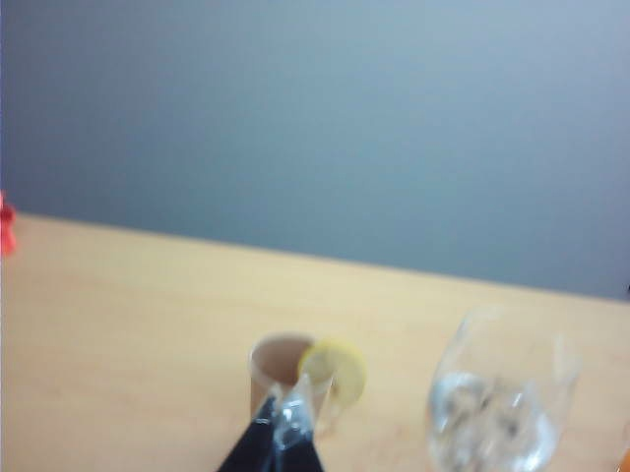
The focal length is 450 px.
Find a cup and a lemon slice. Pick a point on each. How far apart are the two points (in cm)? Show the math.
Cup: pixel (274, 356), depth ≈ 41.3 cm
Lemon slice: pixel (331, 358), depth ≈ 37.3 cm
Difference in the image plane ≈ 5.3 cm
Depth difference = 41.3 - 37.3 = 4.0 cm
Distance = sqrt(difference in the image plane^2 + depth difference^2) = sqrt(5.3^2 + 4.0^2) = 6.6 cm
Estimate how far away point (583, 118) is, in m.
1.19
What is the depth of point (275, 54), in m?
1.18
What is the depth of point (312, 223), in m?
1.41
